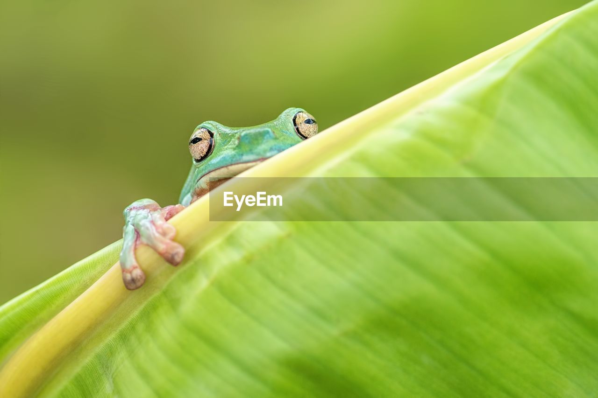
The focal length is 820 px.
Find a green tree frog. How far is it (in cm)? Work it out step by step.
Position in the image: (206, 176)
Edge pixels: (120, 256), (296, 108)
Apparent span = √((296 - 120)² + (256 - 108)²) = 230 px
Actual span ≈ 5.0 cm
Depth = focal length · actual span / apparent span = 820 · 5.0 / 230 = 17.8 cm
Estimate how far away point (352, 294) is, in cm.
10.8
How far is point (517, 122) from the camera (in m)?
0.109
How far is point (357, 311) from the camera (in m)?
0.108
